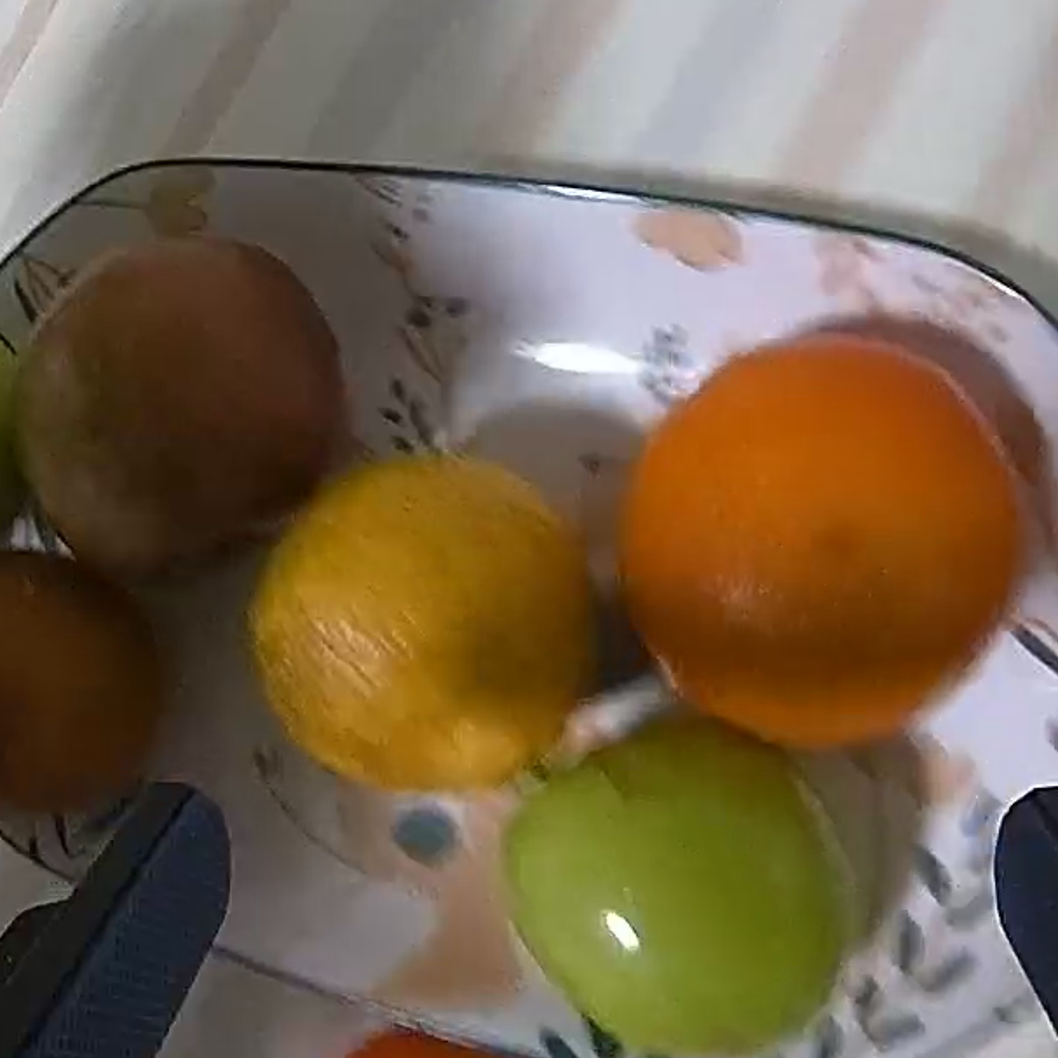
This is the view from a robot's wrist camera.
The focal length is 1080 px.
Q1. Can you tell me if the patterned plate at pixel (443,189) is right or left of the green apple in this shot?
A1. left

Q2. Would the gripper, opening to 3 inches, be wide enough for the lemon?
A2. yes

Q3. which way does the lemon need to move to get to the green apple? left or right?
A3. right

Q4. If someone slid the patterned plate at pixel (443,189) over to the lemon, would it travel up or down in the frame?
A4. down

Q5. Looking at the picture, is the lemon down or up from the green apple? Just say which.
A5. up

